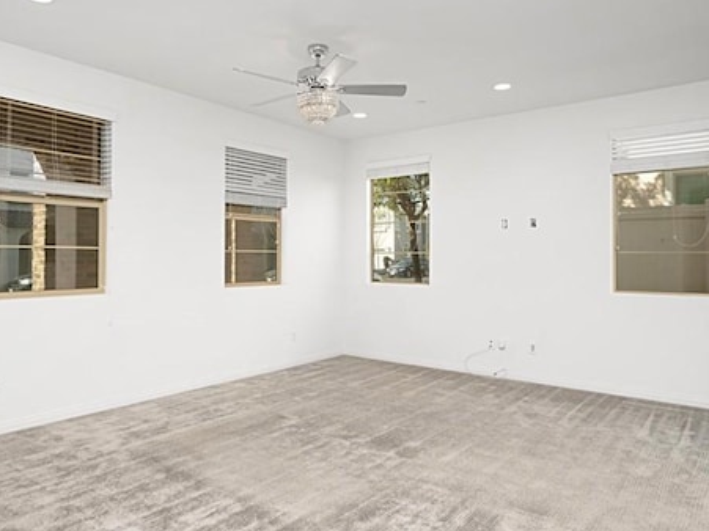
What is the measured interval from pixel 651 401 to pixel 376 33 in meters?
4.04

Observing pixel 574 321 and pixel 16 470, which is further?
pixel 574 321

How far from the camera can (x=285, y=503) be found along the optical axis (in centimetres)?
289

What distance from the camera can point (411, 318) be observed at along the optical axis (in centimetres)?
671

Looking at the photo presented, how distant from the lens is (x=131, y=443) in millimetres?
3763

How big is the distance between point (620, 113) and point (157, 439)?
4991 mm

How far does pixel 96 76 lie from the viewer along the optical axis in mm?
4511

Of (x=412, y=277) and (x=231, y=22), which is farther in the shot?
(x=412, y=277)

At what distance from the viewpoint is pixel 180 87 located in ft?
16.3

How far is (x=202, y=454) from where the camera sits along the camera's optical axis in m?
3.57

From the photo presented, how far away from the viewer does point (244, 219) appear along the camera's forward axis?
6014 mm

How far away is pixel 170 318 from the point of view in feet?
16.9

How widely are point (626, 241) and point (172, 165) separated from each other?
4433 mm

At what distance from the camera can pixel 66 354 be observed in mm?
4380

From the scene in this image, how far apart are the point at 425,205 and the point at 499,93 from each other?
71.7 inches

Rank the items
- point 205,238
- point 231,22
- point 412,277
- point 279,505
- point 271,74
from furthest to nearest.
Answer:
point 412,277 > point 205,238 > point 271,74 > point 231,22 > point 279,505

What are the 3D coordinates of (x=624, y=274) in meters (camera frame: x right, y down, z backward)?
(2.61, 0.08, -5.31)

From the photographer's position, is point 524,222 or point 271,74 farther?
point 524,222

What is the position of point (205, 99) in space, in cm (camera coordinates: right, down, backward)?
(-150, -166, -537)

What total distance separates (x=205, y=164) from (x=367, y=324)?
9.68 feet

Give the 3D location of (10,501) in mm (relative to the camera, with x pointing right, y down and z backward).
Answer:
(-1800, 1234, -2856)

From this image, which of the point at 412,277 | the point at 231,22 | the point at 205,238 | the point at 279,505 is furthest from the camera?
the point at 412,277

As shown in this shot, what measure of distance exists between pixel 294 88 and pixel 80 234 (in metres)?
2.26
